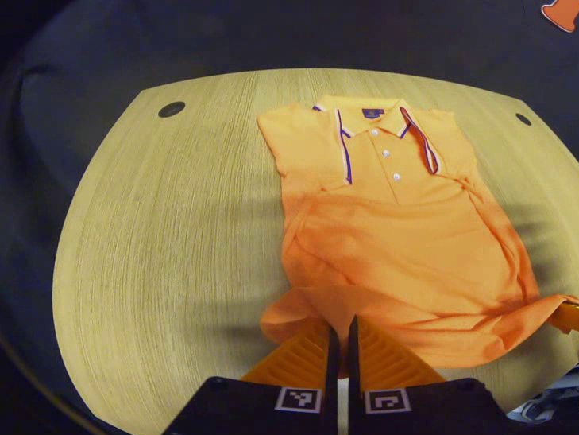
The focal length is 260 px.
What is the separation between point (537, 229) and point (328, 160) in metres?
0.341

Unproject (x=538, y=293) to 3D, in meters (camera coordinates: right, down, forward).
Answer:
(0.290, 0.110, 0.180)

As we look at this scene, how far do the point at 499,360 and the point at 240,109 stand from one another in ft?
1.842

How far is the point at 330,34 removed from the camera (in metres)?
0.406

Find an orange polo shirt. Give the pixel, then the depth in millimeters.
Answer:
(391, 242), 251 millimeters

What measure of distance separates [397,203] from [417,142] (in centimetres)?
14.7

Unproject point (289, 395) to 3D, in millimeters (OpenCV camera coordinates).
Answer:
(-4, 68, 67)

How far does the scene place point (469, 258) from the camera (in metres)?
0.231

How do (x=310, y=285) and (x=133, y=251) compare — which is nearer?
(x=310, y=285)

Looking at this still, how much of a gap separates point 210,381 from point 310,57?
62.5 cm

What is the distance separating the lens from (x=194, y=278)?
0.250 m

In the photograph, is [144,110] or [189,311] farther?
[144,110]

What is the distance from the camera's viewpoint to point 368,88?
45.1 cm

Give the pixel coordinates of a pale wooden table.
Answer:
[168,242]

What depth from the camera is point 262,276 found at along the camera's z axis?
0.249 meters

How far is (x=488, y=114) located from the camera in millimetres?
415

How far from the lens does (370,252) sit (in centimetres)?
24.5

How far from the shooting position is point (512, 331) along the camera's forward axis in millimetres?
150

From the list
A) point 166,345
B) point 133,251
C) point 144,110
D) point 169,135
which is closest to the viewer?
point 166,345
